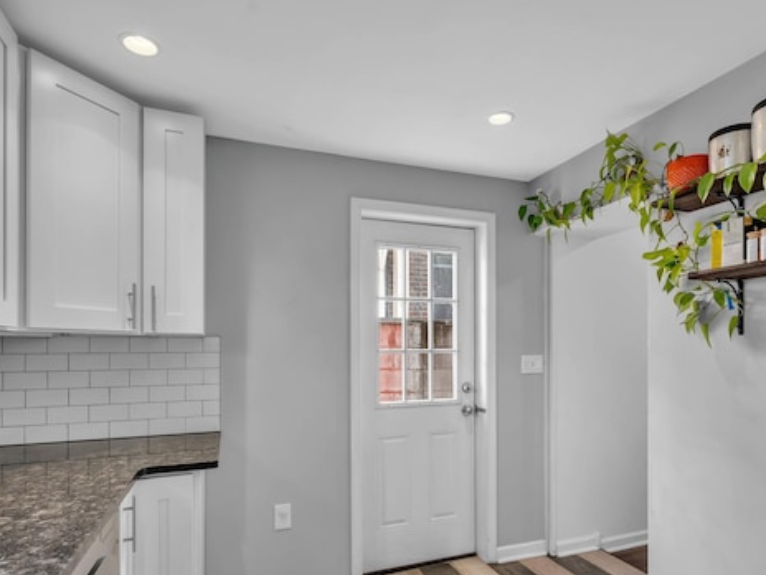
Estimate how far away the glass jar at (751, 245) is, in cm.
161.9
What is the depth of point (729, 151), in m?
1.67
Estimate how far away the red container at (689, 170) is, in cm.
181.9
